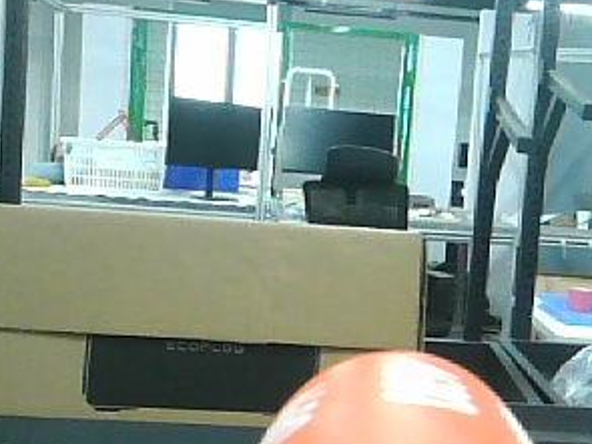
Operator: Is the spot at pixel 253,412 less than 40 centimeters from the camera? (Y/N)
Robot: N
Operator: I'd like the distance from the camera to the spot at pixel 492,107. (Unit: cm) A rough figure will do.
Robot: Around 194 centimeters
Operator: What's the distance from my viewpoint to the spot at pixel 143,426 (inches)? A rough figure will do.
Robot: Around 40 inches
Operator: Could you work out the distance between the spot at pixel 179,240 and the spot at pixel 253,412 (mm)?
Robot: Around 194 millimeters
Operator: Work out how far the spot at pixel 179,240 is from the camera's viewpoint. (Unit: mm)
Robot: Around 1033 millimeters
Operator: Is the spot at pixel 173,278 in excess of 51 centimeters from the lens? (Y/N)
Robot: Y
